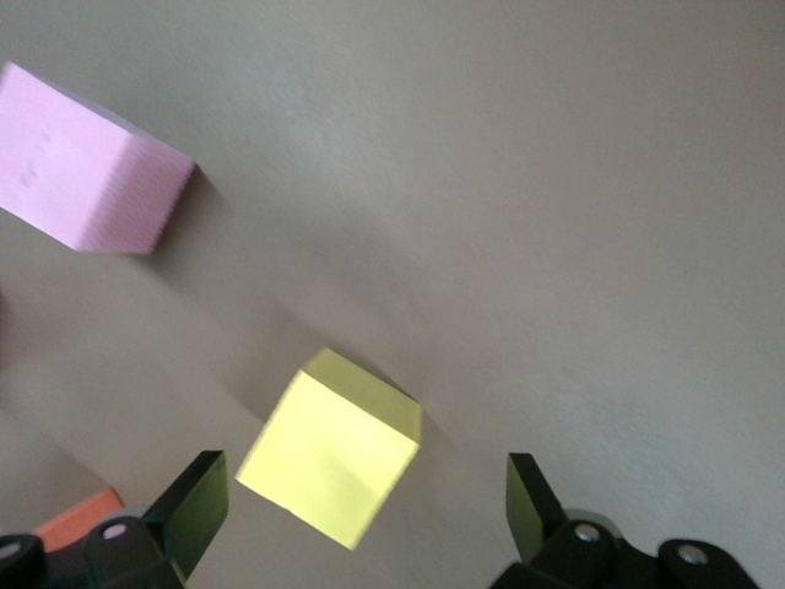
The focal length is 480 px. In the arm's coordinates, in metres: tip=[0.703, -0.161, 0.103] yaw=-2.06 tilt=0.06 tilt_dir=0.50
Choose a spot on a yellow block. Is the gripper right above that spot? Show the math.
Yellow block: pixel (328, 455)
Where the gripper would land: (378, 434)
Gap right in the image ≈ -0.023 m
Gap up in the image ≈ -0.010 m
Image right, in the arm's axes = (cos(yaw), sin(yaw)) = (cos(-2.06), sin(-2.06)) = (-0.470, -0.883)
Image up, in the arm's axes = (-sin(yaw), cos(yaw)) = (0.883, -0.470)
Move = gap right * image right + gap up * image up = -0.023 * (-0.470, -0.883) + (-0.010) * (0.883, -0.470) = (0.002, 0.025) m
New position = tip + move = (0.703, -0.161) + (0.002, 0.025) = (0.705, -0.136) m
Length of the move = sqrt(0.002^2 + 0.025^2) = 0.025 m
Lined up (within 0.02 m)? 0.025 >= 0.02, so no
